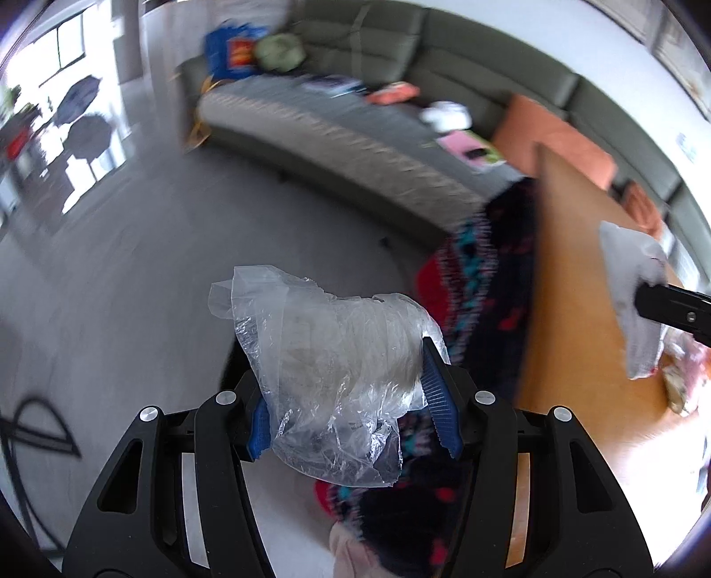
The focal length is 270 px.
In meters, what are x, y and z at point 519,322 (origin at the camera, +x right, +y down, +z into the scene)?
(0.210, 0.049, 0.310)

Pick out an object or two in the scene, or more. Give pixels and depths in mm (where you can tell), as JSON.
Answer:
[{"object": "dark patterned fabric", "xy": [480, 289]}, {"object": "cloth", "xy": [631, 302]}, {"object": "crumpled clear plastic bag", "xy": [329, 356]}, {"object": "grey sofa", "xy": [356, 133], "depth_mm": 800}]

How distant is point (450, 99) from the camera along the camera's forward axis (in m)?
0.975

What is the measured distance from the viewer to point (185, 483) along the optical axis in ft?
1.770

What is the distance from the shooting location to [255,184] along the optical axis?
121.7cm

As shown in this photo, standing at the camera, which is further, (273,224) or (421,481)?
(273,224)

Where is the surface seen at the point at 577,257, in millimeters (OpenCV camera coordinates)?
(266, -33, 254)

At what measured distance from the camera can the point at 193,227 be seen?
1.033m

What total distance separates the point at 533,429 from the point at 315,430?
0.241 feet

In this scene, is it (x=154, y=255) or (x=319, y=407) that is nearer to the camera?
(x=319, y=407)

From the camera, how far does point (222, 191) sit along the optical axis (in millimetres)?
1165

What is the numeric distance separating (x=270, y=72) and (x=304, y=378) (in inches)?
61.06

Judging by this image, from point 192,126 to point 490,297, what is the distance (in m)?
1.636

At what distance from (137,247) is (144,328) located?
1.378 ft

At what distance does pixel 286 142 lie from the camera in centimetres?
91.2

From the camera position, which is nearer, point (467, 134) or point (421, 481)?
point (421, 481)

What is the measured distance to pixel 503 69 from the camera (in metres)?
0.836

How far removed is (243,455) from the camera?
61 mm
